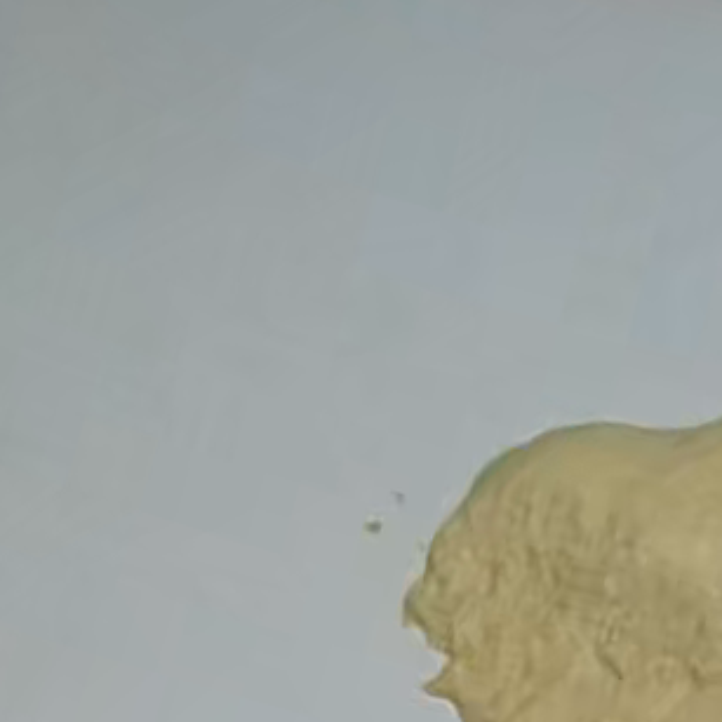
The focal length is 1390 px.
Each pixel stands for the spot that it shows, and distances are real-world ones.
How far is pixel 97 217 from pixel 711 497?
632mm

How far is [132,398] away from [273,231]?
0.615 feet

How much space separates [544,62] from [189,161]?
0.304 m

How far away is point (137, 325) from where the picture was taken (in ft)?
4.053

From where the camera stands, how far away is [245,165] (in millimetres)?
1217

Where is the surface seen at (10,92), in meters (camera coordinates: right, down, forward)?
(-0.277, -0.210, 1.189)

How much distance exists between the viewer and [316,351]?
1.285 metres

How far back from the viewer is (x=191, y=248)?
1.223m

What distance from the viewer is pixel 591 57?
1140 mm

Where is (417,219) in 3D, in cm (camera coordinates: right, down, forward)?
(5.0, -12.0, 123.0)

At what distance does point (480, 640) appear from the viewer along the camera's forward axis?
772 mm

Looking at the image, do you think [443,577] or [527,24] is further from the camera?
[527,24]

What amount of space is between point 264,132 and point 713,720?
66.6 cm

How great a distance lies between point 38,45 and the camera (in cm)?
119.1

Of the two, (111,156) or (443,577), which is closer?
(443,577)

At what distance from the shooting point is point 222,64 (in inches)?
46.99

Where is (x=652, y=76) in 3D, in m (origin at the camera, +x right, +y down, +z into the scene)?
(0.235, -0.227, 1.138)

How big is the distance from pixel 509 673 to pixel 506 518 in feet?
0.301

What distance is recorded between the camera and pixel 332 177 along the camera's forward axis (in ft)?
4.040

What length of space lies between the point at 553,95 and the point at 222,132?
0.275 m

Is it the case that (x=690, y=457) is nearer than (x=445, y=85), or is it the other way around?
(x=690, y=457)
